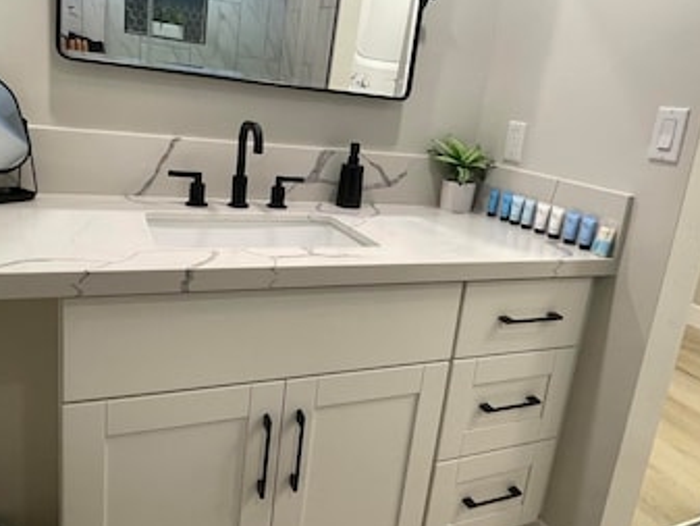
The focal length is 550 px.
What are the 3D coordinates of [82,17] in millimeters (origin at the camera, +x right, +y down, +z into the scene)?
(-622, -572, 1226)

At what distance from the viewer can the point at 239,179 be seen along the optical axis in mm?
1409

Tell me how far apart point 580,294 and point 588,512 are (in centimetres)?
58

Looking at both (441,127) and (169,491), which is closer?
(169,491)

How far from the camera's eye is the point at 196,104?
141 centimetres

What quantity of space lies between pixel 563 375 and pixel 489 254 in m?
0.45

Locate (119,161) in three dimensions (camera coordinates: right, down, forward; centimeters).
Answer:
(-57, -26, 134)

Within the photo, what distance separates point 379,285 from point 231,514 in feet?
1.83

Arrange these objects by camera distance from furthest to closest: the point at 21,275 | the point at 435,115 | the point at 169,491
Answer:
1. the point at 435,115
2. the point at 169,491
3. the point at 21,275

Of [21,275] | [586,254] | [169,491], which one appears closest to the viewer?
[21,275]

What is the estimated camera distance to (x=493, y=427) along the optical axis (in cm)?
143

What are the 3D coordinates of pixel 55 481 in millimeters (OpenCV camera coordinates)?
(-695, 506, 1327)

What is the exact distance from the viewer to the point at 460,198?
1.70 m

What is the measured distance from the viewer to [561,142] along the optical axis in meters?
1.50

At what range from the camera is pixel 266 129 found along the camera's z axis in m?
1.52

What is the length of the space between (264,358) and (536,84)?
1099mm

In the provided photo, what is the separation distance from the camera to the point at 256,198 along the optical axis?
1.53 metres

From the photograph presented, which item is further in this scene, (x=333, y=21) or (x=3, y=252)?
(x=333, y=21)

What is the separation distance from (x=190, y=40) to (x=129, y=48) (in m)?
0.15

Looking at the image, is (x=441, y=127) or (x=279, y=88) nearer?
(x=279, y=88)

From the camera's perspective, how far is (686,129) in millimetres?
1196

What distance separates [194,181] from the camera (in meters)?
1.40

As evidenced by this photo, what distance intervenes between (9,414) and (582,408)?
4.59 ft
